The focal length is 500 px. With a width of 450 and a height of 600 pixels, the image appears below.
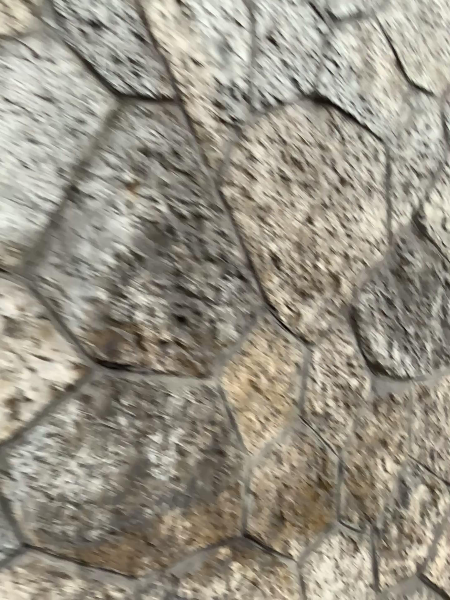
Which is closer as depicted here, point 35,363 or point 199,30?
point 35,363

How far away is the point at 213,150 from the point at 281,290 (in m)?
0.38

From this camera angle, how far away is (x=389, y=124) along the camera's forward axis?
1448mm

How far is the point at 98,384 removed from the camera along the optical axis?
1039 millimetres

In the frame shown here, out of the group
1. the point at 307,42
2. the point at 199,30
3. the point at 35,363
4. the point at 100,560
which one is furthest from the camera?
the point at 307,42

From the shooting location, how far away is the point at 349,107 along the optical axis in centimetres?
138

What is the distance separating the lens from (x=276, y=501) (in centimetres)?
123

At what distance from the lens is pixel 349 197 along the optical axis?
1.37 metres

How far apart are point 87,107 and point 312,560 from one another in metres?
1.20

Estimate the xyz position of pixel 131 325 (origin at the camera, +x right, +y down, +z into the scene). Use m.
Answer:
(-0.20, 0.07, 1.08)

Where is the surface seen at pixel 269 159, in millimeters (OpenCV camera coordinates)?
(113, -334, 1251)

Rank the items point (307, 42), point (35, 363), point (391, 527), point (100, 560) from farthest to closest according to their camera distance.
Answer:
point (391, 527)
point (307, 42)
point (100, 560)
point (35, 363)

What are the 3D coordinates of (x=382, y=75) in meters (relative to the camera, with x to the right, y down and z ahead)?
(0.45, -0.63, 1.44)

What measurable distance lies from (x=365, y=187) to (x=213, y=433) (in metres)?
0.79

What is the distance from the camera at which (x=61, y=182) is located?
1.02 metres

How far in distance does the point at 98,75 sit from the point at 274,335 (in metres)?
0.71

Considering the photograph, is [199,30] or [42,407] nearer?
[42,407]

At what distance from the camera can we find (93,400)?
1.03 metres

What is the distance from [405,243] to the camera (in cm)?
147

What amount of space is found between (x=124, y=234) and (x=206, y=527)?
2.27 ft

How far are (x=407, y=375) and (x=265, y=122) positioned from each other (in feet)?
2.68

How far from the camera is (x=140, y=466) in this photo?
1084 millimetres

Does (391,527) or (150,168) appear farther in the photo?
(391,527)
